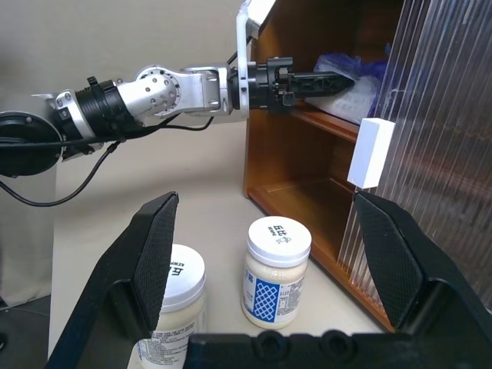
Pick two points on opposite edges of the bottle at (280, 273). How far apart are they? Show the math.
Real size ≈ 5.0 cm
Opposite edges: (245, 269), (304, 276)
Size in pixels = √((304 - 245)² + (276 - 269)²) = 59 px
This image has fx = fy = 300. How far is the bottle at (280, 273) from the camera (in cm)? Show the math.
Distance from the camera = focal length × real size / size in pixels = 300 × 5.0 / 59 = 25.4 cm
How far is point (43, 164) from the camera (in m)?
0.288
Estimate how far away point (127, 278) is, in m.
0.067
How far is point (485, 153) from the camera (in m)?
0.189
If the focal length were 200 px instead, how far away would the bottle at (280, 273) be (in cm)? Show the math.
Distance from the camera = focal length × real size / size in pixels = 200 × 5.0 / 59 = 16.9 cm
